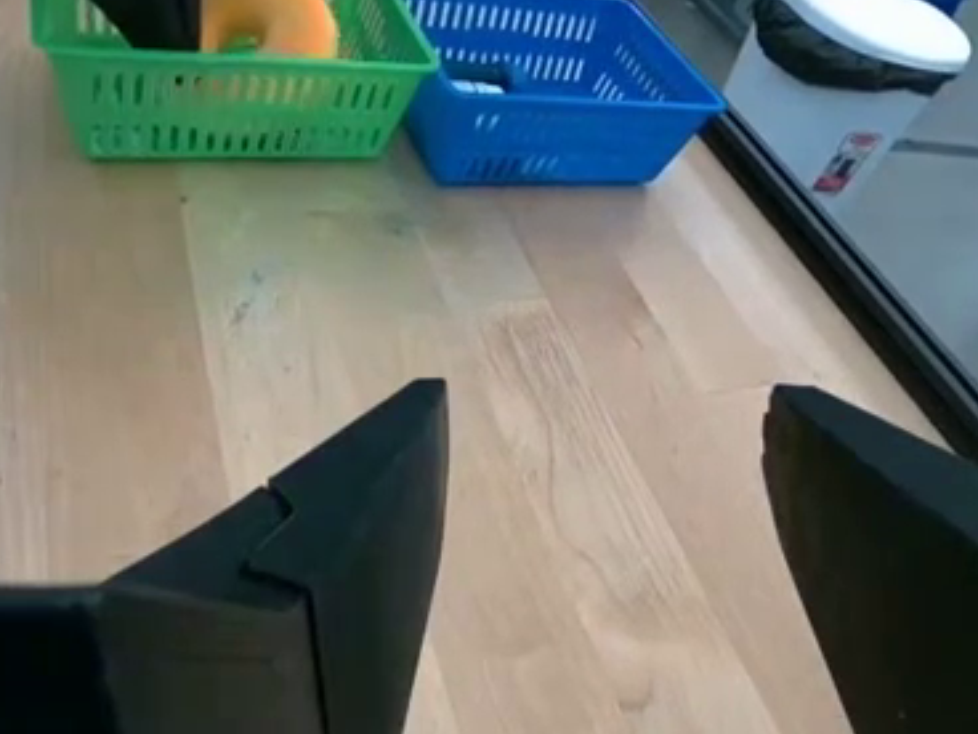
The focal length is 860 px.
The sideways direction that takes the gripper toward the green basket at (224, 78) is left.
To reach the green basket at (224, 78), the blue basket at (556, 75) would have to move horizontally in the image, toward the left.
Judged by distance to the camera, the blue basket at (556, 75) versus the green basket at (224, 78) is farther.
